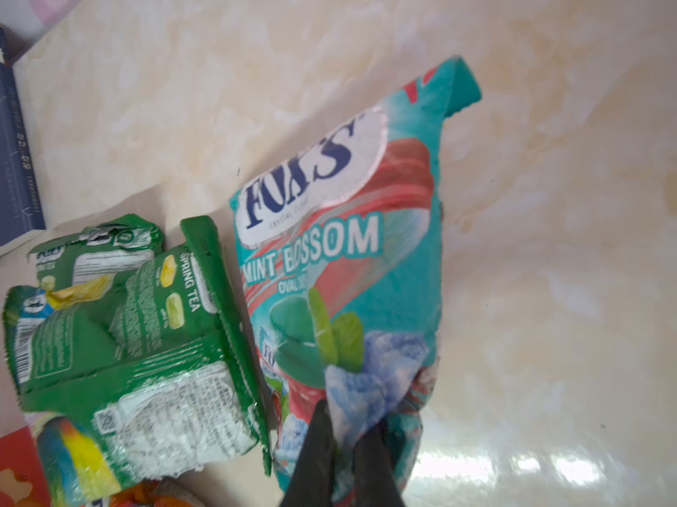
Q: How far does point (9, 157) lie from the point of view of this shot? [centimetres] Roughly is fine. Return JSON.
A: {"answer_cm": 26}
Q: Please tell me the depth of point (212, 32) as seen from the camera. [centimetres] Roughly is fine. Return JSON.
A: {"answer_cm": 18}
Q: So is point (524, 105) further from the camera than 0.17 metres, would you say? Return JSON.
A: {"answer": false}
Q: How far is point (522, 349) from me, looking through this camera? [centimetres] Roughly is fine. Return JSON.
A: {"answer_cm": 13}
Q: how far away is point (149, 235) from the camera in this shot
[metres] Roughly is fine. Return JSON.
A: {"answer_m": 0.20}
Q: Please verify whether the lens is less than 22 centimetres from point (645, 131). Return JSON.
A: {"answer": true}
